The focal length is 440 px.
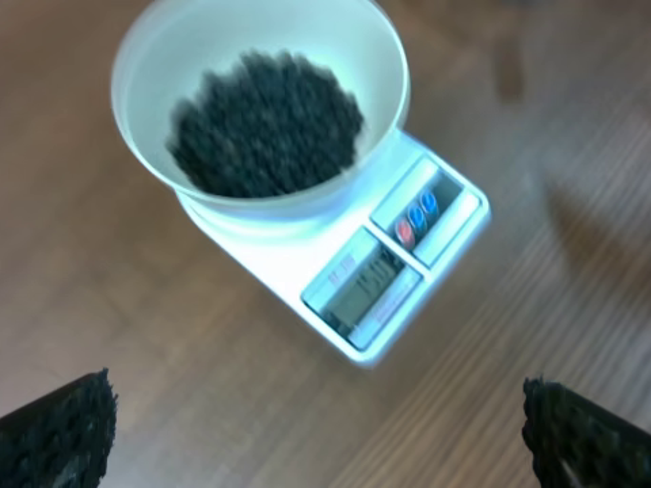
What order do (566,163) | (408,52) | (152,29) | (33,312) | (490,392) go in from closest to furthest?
1. (152,29)
2. (490,392)
3. (33,312)
4. (566,163)
5. (408,52)

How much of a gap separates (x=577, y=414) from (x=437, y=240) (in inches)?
9.14

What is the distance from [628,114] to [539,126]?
3.09 inches

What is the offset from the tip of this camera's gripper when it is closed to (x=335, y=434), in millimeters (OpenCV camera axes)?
(7, 89, 188)

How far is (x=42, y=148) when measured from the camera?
359 millimetres

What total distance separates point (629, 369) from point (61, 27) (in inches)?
21.32

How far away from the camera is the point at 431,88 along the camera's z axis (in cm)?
37.2

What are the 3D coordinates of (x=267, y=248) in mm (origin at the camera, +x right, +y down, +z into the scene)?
(-39, 3, 300)

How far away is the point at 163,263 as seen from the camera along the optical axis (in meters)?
0.324

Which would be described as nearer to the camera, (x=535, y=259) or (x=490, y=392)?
(x=490, y=392)

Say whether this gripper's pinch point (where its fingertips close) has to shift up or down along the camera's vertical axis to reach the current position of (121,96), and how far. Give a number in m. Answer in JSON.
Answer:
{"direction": "up", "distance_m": 0.117}

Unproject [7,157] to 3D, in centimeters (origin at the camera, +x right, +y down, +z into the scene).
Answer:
(-25.8, -7.0, 35.6)

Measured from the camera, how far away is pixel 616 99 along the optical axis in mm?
367

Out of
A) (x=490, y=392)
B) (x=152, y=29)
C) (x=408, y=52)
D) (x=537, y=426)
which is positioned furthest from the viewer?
(x=408, y=52)

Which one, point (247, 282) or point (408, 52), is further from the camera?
point (408, 52)

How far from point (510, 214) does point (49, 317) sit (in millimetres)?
345

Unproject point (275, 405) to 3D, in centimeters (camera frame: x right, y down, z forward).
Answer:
(-3.2, 10.7, 28.9)

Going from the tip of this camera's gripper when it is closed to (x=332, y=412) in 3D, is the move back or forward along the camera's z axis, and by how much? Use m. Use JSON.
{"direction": "forward", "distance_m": 0.193}

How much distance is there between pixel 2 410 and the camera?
0.954 ft

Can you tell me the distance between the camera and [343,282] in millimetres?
295

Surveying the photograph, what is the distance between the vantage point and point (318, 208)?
0.261 meters

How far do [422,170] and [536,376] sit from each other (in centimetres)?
16.2

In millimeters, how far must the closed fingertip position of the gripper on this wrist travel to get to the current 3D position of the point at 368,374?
209

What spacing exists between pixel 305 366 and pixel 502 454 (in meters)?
0.138

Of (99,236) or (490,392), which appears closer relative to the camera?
(490,392)

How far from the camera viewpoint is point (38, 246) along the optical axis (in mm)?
330

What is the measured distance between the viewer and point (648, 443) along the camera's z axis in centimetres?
6.6
